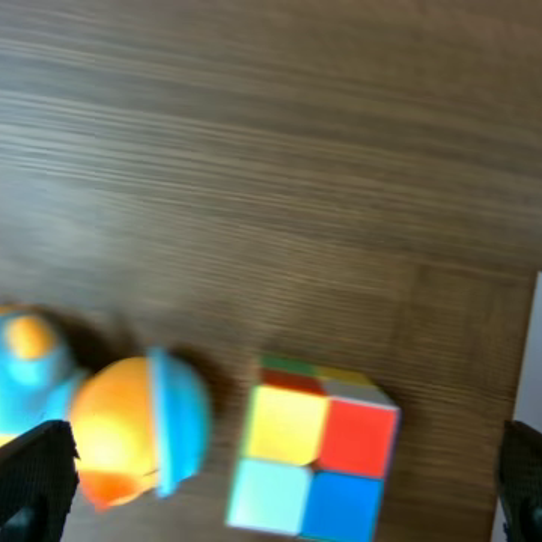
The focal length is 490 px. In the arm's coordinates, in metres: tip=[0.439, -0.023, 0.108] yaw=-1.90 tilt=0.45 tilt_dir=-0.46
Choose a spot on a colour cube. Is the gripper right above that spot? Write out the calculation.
Colour cube: pixel (322, 419)
Where the gripper would land: (269, 354)
Gap right in the picture ≈ 0.017 m
Gap up in the picture ≈ -0.016 m
Picture right, in the arm's axes = (cos(yaw), sin(yaw)) = (cos(-1.90), sin(-1.90)) = (-0.323, -0.946)
Picture up, in the arm's axes = (-sin(yaw), cos(yaw)) = (0.946, -0.323)
Move = gap right · picture right + gap up · picture up = 0.017 · (-0.323, -0.946) + (-0.016) · (0.946, -0.323) = (-0.021, -0.011) m
New position = tip + move = (0.439, -0.023) + (-0.021, -0.011) = (0.418, -0.034) m
Distance to move = √((-0.021)² + (-0.011)²) = 0.024 m
Lined up (within 0.02 m)? 0.024 ≥ 0.02, so no
